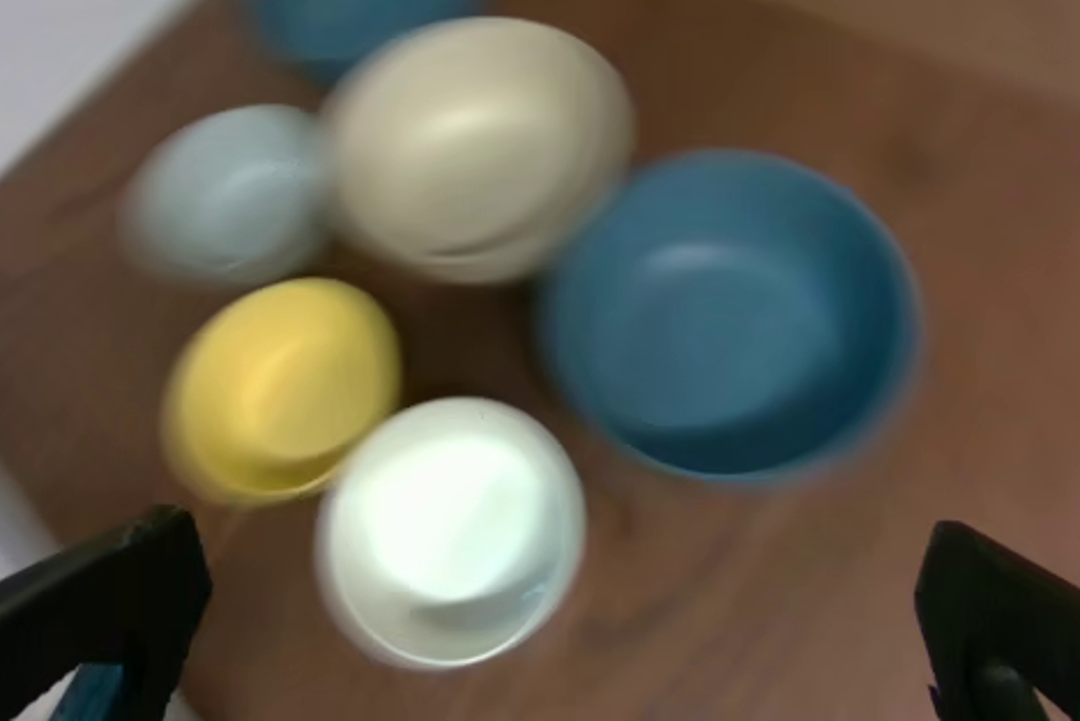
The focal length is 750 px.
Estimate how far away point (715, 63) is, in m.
0.494
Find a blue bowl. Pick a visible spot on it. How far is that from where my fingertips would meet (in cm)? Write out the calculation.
Where the fingertips would meet: pixel (548, 577), depth ~ 9.5 cm
Blue bowl: pixel (728, 328), depth ~ 41.0 cm
Forward = object depth - fingertip depth = 41.0 - 9.5 = 31.5 cm
Right of the fingertips ~ 9.8 cm
Down from the fingertips ~ -2.1 cm
Straight-line distance = sqrt(forward**2 + right**2 + down**2) = sqrt(31.5**2 + 9.8**2 + (-2.1)**2) = 33.1 cm
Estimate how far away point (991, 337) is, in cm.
38.6
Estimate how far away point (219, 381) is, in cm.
41.9
